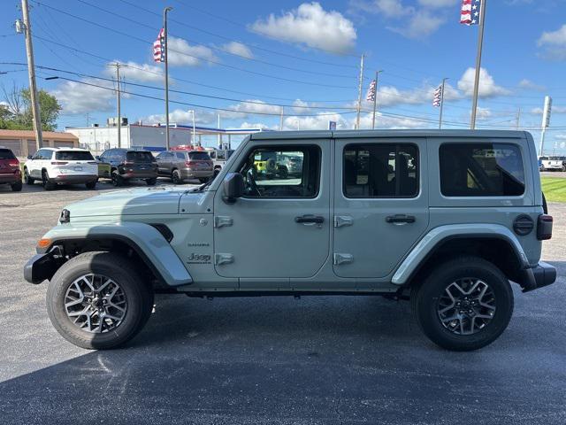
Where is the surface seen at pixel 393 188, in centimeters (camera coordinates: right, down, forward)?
(97, -21, 373)

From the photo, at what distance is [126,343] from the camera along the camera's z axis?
3.78 m

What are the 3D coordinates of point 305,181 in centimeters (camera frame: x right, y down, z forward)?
(20, -28, 384)

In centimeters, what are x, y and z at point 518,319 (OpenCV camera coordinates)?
(253, 115, 457)

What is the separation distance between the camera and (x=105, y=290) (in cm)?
374

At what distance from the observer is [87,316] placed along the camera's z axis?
3.75 metres

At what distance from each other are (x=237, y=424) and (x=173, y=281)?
1.34 metres

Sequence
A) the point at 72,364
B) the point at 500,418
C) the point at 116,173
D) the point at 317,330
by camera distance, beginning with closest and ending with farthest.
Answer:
the point at 500,418
the point at 72,364
the point at 317,330
the point at 116,173

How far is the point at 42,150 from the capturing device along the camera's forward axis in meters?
17.7

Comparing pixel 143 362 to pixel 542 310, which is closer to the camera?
pixel 143 362

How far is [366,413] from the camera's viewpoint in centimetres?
289

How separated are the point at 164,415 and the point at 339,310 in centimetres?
241

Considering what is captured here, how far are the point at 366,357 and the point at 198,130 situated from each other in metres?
71.1

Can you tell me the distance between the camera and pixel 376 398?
307cm

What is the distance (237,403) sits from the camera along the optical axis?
3.00 metres

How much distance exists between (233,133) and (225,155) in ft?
134

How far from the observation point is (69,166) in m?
16.9

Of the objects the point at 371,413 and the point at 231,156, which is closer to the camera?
the point at 371,413

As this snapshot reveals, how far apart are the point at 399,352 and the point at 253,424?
1.60 meters

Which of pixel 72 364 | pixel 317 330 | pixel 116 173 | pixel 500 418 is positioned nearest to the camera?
pixel 500 418

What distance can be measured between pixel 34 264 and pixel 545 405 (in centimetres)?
423

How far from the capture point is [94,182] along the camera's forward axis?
58.6ft
